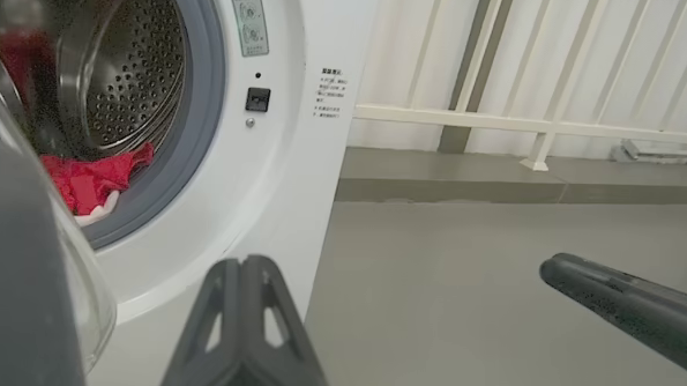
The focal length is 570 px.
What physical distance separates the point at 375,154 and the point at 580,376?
68.1 cm

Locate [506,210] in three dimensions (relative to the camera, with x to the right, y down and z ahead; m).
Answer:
(0.396, 0.042, 1.490)

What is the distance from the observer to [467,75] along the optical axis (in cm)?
136.8

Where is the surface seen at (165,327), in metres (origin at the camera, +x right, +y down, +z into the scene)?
(-0.169, 0.128, 0.528)

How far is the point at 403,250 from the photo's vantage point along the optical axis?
1.205 meters

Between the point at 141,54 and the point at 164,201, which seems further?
the point at 141,54

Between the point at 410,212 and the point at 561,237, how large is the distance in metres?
0.360

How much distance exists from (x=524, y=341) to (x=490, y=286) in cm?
15.9

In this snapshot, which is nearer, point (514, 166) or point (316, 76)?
point (316, 76)

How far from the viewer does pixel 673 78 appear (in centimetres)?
155.1

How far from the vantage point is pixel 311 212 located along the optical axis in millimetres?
539

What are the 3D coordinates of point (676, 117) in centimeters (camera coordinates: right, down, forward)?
(87.3, -20.3, 162.8)

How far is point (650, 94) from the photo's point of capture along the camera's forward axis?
59.86 inches

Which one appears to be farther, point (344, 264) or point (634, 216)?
point (634, 216)

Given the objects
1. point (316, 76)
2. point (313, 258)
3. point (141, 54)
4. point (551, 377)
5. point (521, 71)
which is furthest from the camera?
point (521, 71)

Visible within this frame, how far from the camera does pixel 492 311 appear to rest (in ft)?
3.537

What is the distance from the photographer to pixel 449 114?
1369 mm

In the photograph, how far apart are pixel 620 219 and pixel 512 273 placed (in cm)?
58.6

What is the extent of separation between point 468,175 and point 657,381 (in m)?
0.601

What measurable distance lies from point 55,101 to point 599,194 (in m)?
1.365

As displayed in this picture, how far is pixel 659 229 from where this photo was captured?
162.4 centimetres

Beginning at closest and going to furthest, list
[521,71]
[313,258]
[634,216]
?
[313,258] < [521,71] < [634,216]

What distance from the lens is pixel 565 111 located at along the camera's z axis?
1.495 m
